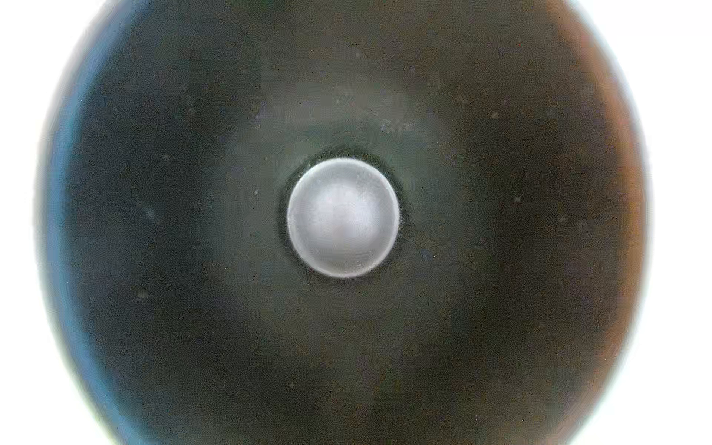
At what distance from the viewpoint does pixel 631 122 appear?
0.06 metres

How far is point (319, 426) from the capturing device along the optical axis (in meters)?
0.06

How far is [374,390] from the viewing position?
3.65 inches

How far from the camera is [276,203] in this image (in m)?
0.14

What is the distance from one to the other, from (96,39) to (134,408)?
0.257ft

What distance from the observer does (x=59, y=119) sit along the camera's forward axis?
2.18 inches

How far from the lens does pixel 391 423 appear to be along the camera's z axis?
0.08 m

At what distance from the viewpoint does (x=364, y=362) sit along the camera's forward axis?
0.10 metres

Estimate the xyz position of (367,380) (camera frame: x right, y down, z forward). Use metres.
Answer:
(0.008, 0.059, 0.097)

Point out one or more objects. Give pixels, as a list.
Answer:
- black cup (154, 231)

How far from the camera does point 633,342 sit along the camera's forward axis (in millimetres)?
75

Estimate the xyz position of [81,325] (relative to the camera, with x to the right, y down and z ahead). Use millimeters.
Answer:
(-60, 23, 56)
